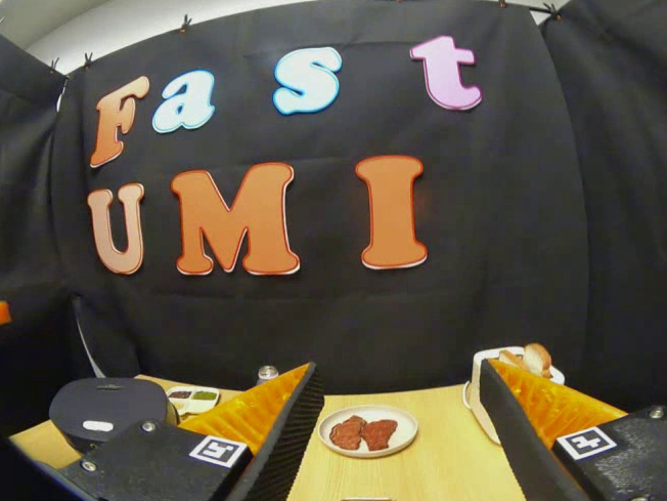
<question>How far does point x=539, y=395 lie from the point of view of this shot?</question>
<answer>Approx. 3.8 in</answer>
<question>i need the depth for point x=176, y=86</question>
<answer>Approx. 33.2 in</answer>
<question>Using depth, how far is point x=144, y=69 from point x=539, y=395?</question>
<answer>Approx. 52.8 in</answer>
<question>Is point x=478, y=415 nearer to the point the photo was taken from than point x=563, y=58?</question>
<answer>Yes</answer>
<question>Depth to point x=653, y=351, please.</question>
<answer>Approx. 17.6 in</answer>
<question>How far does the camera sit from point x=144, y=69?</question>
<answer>Approx. 34.0 in</answer>
